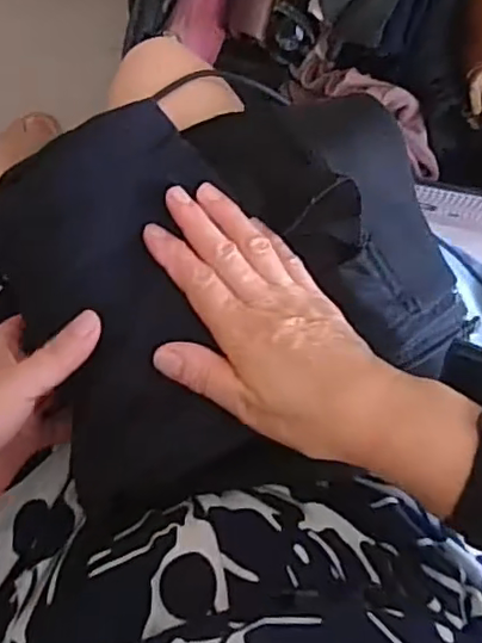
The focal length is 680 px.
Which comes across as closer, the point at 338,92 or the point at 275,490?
the point at 275,490

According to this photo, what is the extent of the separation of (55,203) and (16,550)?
0.203 m

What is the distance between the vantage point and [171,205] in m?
0.393

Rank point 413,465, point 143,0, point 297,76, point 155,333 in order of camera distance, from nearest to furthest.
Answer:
point 413,465 < point 155,333 < point 143,0 < point 297,76

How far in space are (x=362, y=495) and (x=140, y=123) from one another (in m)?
0.253

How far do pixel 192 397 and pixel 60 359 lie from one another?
0.075 meters

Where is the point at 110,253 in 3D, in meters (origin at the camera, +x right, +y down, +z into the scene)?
(-0.076, -0.040, 0.386)

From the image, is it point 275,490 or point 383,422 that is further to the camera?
point 275,490

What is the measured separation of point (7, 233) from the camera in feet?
1.380

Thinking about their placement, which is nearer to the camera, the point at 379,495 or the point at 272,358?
the point at 272,358

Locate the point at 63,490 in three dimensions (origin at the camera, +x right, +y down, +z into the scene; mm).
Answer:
(-107, 100, 421)

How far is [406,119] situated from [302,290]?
0.528 metres

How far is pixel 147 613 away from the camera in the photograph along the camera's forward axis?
33.8cm

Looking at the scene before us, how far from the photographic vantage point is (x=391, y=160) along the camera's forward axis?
0.422 meters

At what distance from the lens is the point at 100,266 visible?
383 mm

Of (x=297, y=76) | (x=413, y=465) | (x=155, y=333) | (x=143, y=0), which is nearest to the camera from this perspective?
(x=413, y=465)

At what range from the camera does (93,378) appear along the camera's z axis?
380mm

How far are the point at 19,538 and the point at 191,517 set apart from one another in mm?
110

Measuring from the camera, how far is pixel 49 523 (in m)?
0.412

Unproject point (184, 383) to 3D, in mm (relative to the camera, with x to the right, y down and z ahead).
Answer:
(-31, 32, 375)

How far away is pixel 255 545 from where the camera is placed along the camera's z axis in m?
0.356

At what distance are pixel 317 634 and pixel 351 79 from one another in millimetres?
735

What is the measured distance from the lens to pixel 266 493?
39.6cm
